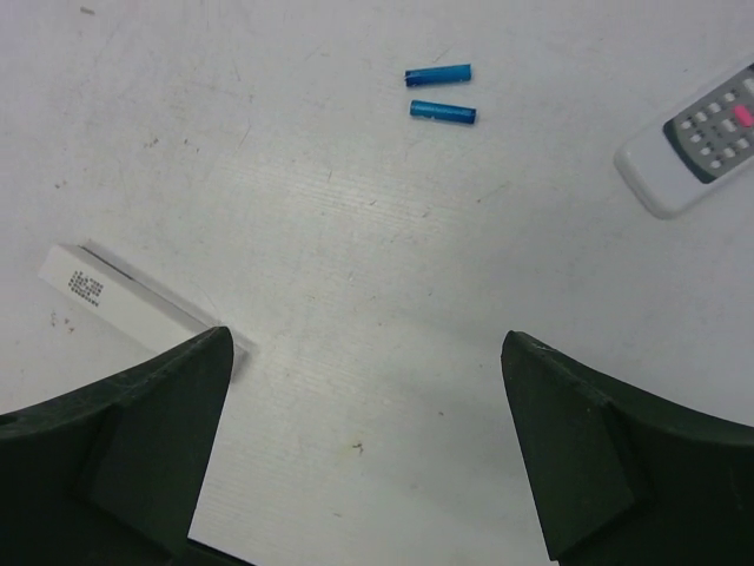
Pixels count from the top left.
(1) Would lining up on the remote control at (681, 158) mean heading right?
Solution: Yes
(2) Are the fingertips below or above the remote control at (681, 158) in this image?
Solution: Below
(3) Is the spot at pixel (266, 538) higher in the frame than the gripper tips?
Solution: No
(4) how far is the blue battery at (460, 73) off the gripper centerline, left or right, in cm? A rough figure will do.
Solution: Right 6 cm
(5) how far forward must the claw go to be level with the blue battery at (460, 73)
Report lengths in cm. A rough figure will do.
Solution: Approx. 21 cm
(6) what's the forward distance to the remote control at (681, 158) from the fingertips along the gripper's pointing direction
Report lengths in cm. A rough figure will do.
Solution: Approx. 15 cm
